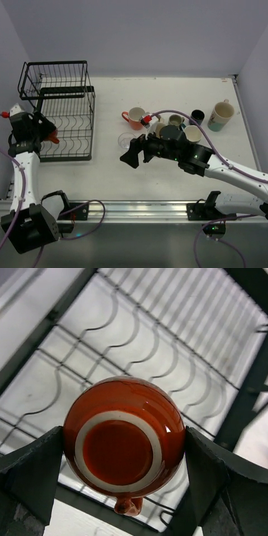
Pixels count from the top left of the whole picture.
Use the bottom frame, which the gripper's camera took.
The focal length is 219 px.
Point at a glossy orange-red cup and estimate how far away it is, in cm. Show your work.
Location: (124, 436)
Edges: (78, 396), (170, 479)
Span in the image = sqrt((170 - 78)**2 + (479 - 396)**2) = 124 px
Physical span ~ 7.7 cm
Depth = focal length * physical span / span in the image = 219 * 7.7 / 124 = 13.6 cm
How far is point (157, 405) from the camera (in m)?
0.13
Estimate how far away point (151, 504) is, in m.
0.32
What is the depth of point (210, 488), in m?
0.11
